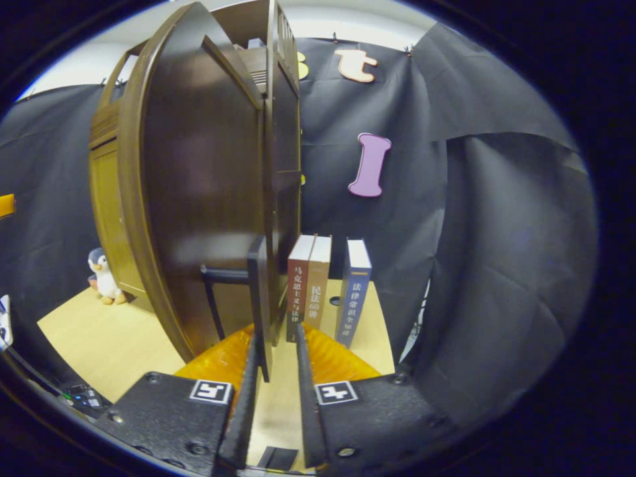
Camera-to-surface at (448, 183) range? Use a full sentence.
The surface at (448, 183) has a depth from the camera of 28.7 inches.
Which is the closer of the two, the surface at (314, 275) or the surface at (414, 269)? Use a full sentence.
Looking at the surface at (314, 275) and the surface at (414, 269), the camera sits closer to the surface at (314, 275).
How far away does the surface at (253, 389) sit from the point where this was shot? Tell me briefly.
The surface at (253, 389) sits 2.5 inches from the camera.
From this vantage point, how far off is the surface at (137, 311)? Use a full sentence.
By my estimate, the surface at (137, 311) is 19.1 inches from the camera.
Between the surface at (242, 387) and the surface at (137, 311), how far is it? Use a full sentence.
distance from the surface at (137, 311) to the surface at (242, 387) is roughly 29.7 inches
I need to know: is the surface at (242, 387) over 1 inch from the camera? Yes or no?
yes
What's the z-distance of the surface at (146, 182) from the camera? Tell me briefly.
The depth of the surface at (146, 182) is 2.4 inches.
Distance of the surface at (414, 269) relative to the surface at (448, 183)? Use a full sentence.
The segment joining the surface at (448, 183) and the surface at (414, 269) has a length of 18.8 inches.
